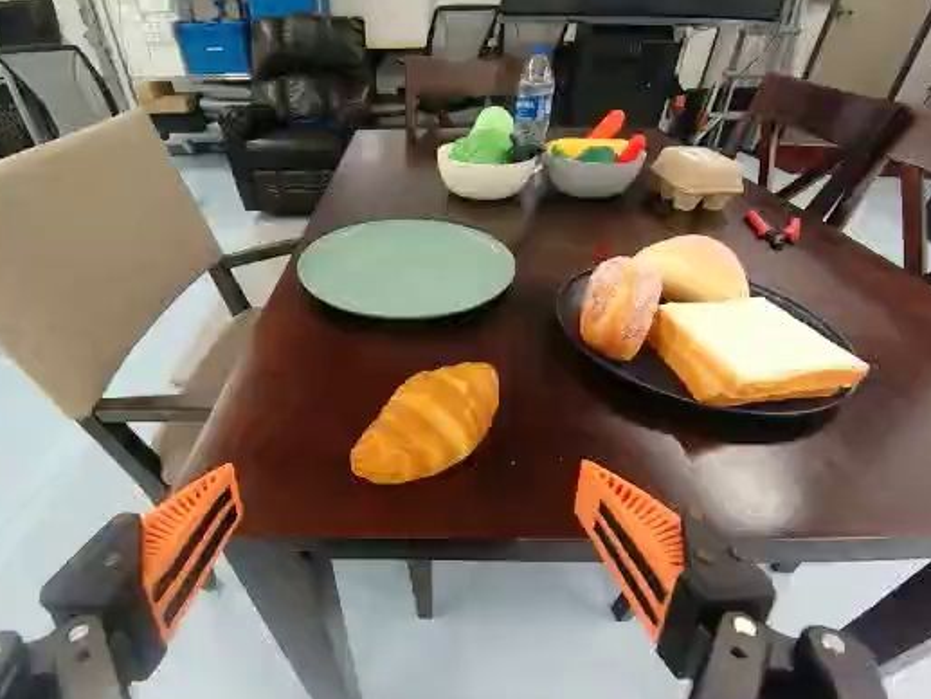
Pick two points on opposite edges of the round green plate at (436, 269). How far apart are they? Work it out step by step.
Real size ≈ 25.4 cm
Edge pixels: (296, 269), (514, 269)
Size in the image = 514 − 296 = 218 px
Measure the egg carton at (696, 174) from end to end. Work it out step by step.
Real size ≈ 9.6 cm
Edge pixels: (696, 148), (696, 208)
Size in the image = 208 − 148 = 60 px
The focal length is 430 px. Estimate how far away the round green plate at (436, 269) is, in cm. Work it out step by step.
Distance = focal length × real size ÷ size in the image = 430 × 25.4 ÷ 218 = 50.1 cm
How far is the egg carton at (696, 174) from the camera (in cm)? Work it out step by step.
Distance = focal length × real size ÷ size in the image = 430 × 9.6 ÷ 60 = 68.8 cm
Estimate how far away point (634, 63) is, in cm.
270.1
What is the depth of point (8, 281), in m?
0.451
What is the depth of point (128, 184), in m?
0.621
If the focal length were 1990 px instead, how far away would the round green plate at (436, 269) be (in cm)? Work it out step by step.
Distance = focal length × real size ÷ size in the image = 1990 × 25.4 ÷ 218 = 231.9 cm
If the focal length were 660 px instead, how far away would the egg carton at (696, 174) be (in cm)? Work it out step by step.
Distance = focal length × real size ÷ size in the image = 660 × 9.6 ÷ 60 = 105.6 cm
